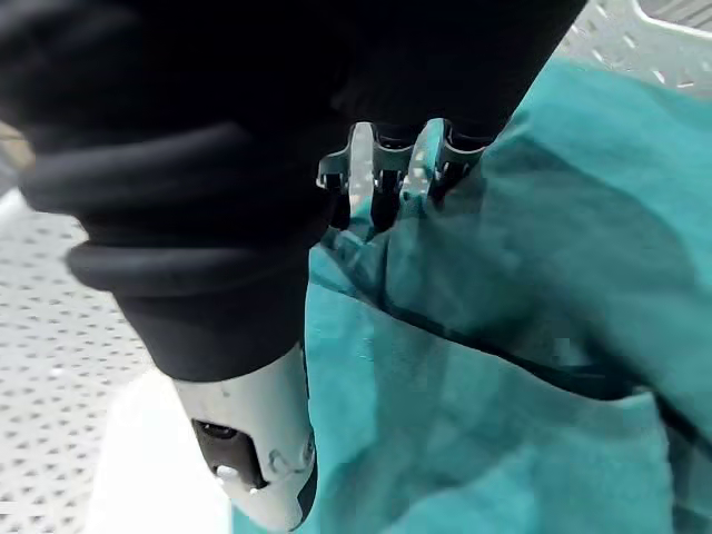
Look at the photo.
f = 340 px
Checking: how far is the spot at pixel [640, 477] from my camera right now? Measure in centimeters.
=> ~10.0 centimeters.
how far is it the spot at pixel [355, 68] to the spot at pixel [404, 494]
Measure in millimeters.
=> ~129 millimeters.
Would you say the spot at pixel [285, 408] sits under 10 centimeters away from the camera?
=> Yes.
